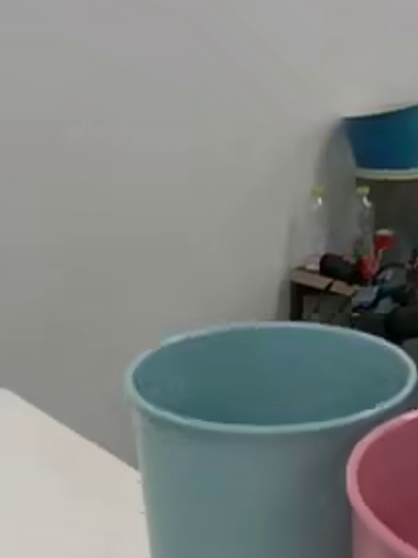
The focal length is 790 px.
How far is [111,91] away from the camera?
5.365 ft

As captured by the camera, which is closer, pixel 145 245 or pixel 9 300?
pixel 9 300

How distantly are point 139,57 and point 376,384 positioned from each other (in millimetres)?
1315

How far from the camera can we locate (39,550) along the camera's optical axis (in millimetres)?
660

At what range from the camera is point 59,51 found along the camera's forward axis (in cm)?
155.5

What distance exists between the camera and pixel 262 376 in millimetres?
518

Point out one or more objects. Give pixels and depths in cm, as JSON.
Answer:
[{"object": "blue bin", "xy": [268, 538], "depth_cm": 39.0}]

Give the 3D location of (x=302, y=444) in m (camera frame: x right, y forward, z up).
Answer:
(0.045, 0.372, -0.080)

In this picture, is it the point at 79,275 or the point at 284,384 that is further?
the point at 79,275

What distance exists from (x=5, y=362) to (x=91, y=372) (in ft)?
0.653

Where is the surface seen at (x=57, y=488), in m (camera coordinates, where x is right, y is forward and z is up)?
(-0.148, 0.764, -0.205)

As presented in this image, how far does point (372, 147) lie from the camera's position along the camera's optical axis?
199.5cm

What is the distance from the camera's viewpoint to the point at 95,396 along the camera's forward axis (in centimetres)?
172.7

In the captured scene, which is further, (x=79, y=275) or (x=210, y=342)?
(x=79, y=275)

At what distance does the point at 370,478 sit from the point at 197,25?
1521 millimetres

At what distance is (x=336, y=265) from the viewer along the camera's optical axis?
76.65 inches

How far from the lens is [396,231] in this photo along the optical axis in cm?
200.8

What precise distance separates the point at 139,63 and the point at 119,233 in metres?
0.342
